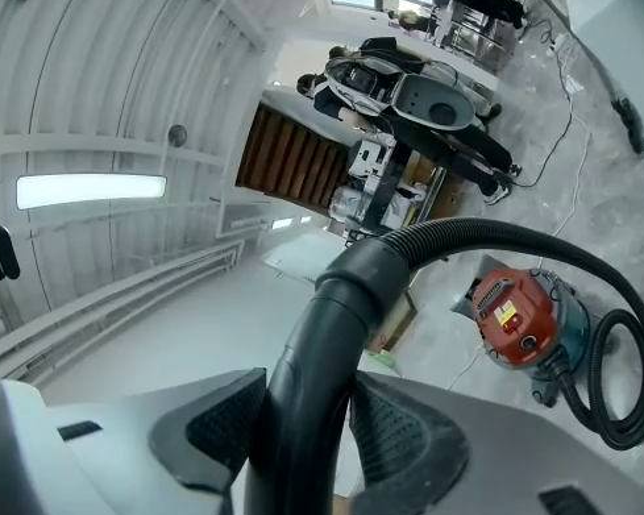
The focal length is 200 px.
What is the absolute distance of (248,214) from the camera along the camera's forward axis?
339.6 centimetres

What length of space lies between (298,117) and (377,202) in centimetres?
227.1

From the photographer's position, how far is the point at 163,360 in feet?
4.398

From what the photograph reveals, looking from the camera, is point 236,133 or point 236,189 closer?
point 236,133

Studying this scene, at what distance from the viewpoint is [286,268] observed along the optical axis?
4.017 meters

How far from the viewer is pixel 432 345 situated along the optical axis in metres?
1.317

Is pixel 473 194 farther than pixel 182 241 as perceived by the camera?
No

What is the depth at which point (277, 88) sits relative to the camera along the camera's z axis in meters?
2.146

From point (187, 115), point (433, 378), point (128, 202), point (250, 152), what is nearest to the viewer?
point (433, 378)

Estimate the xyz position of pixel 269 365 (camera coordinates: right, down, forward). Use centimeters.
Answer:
(-52.5, 109.1, 180.2)

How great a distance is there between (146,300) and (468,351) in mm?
2804

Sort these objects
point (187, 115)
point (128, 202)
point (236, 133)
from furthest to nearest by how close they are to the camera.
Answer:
1. point (236, 133)
2. point (187, 115)
3. point (128, 202)

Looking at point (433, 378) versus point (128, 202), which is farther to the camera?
point (128, 202)

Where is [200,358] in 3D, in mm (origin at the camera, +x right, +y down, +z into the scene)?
(-1136, 946, 1542)

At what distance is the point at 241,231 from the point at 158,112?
7.016ft

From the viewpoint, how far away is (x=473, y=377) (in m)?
0.810

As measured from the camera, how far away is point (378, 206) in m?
1.666

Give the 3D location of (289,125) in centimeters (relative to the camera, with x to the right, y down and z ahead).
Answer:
(-49.3, -210.9, 287.2)

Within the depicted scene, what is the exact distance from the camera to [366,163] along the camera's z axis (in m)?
2.779

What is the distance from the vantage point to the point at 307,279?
3915 millimetres

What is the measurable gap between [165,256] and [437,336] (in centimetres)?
296.0

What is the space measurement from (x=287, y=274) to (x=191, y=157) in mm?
2581

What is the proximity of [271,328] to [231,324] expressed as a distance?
0.503 meters
